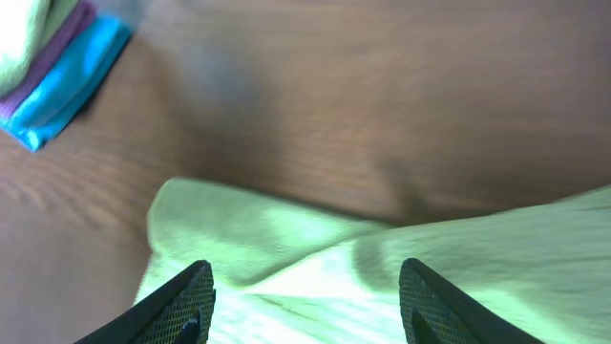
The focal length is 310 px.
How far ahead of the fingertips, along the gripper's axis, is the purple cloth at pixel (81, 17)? Around 27.3 centimeters
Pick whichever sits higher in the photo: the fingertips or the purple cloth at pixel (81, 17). The purple cloth at pixel (81, 17)
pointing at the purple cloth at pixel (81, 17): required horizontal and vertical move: Left by 22.6 centimeters / up by 8.3 centimeters
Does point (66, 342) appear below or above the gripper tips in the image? Below
